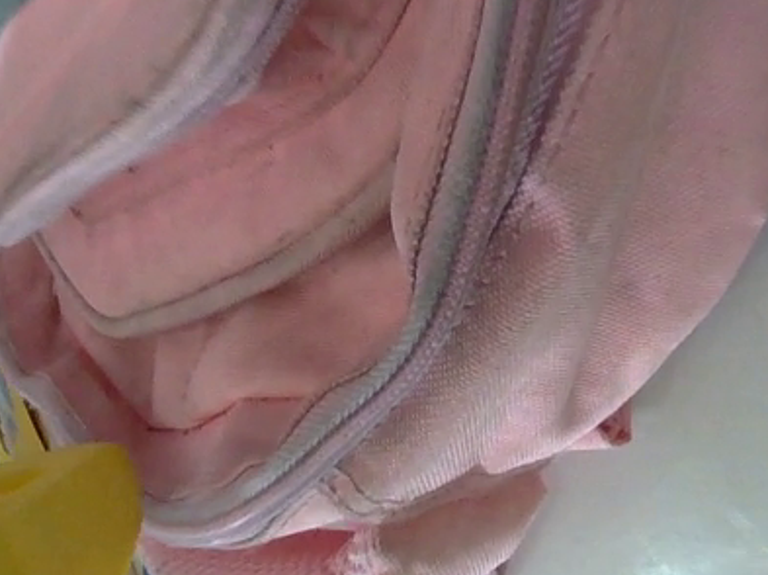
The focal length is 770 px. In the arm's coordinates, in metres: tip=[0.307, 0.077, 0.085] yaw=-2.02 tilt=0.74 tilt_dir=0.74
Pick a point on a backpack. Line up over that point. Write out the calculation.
Backpack: at (376, 63)
Spot straight below the gripper: (748, 330)
Error right in the image ≈ -0.045 m
Error up in the image ≈ 0.050 m
Image right, in the arm's axes = (cos(yaw), sin(yaw)) = (cos(-2.02), sin(-2.02)) = (-0.434, -0.901)
Image up, in the arm's axes = (-sin(yaw), cos(yaw)) = (0.901, -0.434)
Move = error right × image right + error up × image up = -0.045 × (-0.434, -0.901) + 0.050 × (0.901, -0.434) = (0.065, 0.019) m
Target = tip + move = (0.307, 0.077) + (0.065, 0.019) = (0.372, 0.096) m
Length of the move = √(0.065² + 0.019²) = 0.068 m
Already lined up (within 0.02 m)? 0.068 ≥ 0.02, so no
